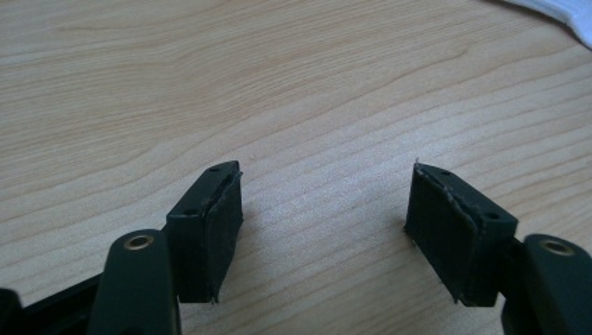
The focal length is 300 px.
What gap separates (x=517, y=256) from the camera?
0.063 metres

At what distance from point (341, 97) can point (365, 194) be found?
49 mm

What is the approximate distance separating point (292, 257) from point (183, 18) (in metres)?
0.142

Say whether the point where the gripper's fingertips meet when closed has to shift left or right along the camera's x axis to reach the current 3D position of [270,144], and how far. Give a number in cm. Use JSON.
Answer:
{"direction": "left", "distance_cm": 2.0}

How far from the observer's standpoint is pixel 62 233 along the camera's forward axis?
0.104 metres

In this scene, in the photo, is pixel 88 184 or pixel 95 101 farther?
pixel 95 101

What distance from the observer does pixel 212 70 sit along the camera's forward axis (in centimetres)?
14.4

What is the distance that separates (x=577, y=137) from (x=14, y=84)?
24.9 centimetres

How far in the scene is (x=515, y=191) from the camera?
11.3cm

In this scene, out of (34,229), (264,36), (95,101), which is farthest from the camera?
(264,36)

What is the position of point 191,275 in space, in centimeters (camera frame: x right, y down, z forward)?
(-2.3, 2.4, 6.8)

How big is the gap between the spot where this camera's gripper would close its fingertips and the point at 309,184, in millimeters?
5

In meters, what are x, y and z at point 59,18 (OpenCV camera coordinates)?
(-0.129, -0.081, 0.164)

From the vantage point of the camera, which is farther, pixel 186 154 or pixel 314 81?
pixel 314 81

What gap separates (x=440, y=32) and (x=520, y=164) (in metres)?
0.082

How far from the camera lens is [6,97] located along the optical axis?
135 mm

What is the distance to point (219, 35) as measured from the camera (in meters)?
0.158

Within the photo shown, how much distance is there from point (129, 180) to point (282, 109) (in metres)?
0.067

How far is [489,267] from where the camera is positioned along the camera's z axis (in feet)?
0.213

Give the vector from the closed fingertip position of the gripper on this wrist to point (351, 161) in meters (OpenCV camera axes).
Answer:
(0.012, -0.010, 0.006)

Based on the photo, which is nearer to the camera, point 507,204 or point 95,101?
point 507,204

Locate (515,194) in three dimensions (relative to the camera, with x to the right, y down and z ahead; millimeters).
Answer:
(82, 10, 112)

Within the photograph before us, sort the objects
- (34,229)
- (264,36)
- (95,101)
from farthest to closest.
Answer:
(264,36), (95,101), (34,229)

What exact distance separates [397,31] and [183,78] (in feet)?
0.369

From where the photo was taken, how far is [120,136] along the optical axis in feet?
0.410

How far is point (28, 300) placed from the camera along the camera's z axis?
0.094 meters

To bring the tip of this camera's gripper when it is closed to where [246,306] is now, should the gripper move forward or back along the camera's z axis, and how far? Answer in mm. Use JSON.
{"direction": "back", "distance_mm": 21}
